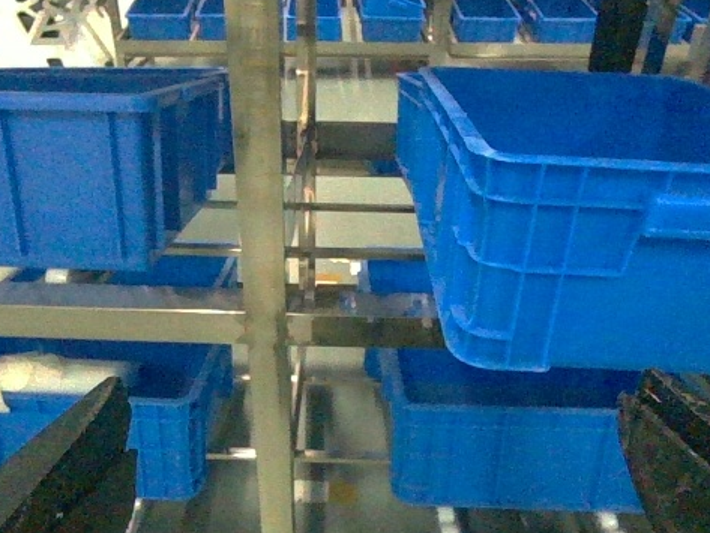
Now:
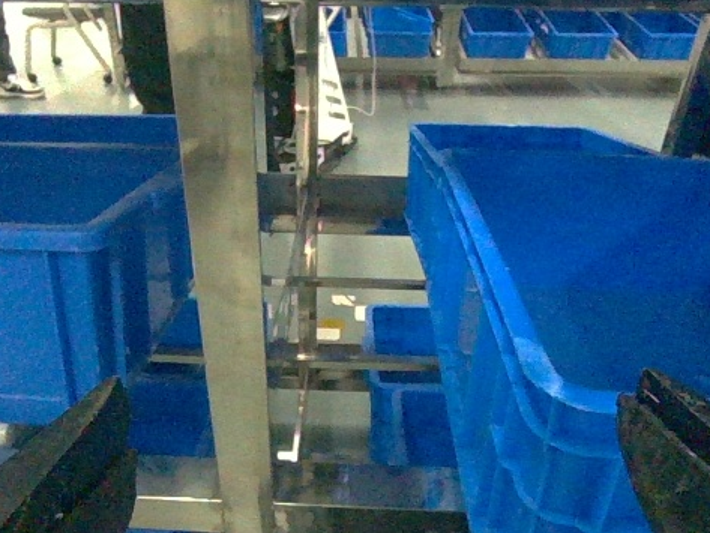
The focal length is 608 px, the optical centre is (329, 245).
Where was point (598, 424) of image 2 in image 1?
[524, 176]
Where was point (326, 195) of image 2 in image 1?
[323, 142]
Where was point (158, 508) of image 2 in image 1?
[193, 319]
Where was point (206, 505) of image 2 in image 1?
[233, 317]
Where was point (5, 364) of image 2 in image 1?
[69, 214]
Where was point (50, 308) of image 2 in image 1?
[108, 164]
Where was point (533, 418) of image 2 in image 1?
[476, 185]
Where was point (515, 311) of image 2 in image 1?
[469, 129]
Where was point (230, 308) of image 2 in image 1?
[257, 131]
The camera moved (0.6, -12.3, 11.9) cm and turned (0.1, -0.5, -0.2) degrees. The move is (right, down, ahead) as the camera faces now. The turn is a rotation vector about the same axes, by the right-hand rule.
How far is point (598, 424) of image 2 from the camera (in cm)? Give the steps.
In image 1: (524, 176)
Lens distortion: small
With the camera's turn undone = (524, 176) rotated by (-0.1, 0.5, 0.2) degrees = (530, 178)
Parallax in y = 178 - 424 = -246 px
Pixels from centre = 178 - 245 = -67 px
Depth = (focal length * move down - pixels from centre * move ahead) / parallax = (608 * (-12.3) - (-67) * 11.9) / (-246) = (-7478.4 - (-797.3)) / (-246) = -6681.1 / (-246) = 27.2 cm
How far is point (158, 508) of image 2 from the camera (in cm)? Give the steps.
In image 1: (193, 319)
Lens distortion: small
With the camera's turn undone = (193, 319) rotated by (-0.1, 0.5, 0.2) degrees = (198, 319)
Parallax in y = 319 - 508 = -189 px
Pixels from centre = 319 - 245 = 74 px
Depth = (focal length * move down - pixels from centre * move ahead) / parallax = (608 * (-12.3) - 74 * 11.9) / (-189) = (-7478.4 - 880.6) / (-189) = -8359 / (-189) = 44.2 cm
